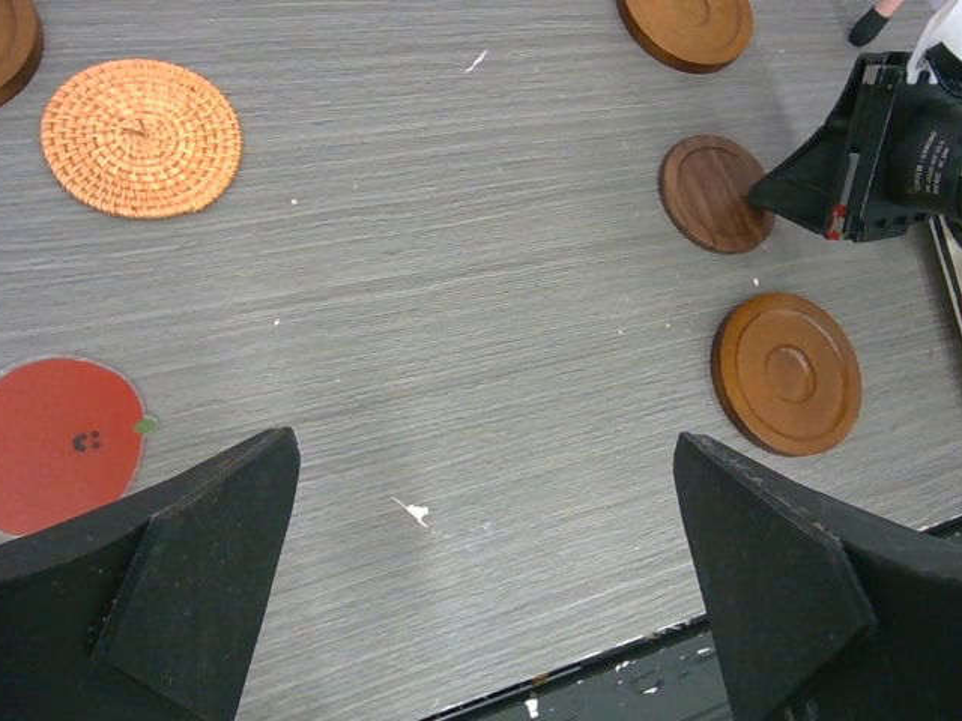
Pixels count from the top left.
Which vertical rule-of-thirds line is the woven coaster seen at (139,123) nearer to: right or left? left
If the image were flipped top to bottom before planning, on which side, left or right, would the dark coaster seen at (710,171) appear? right
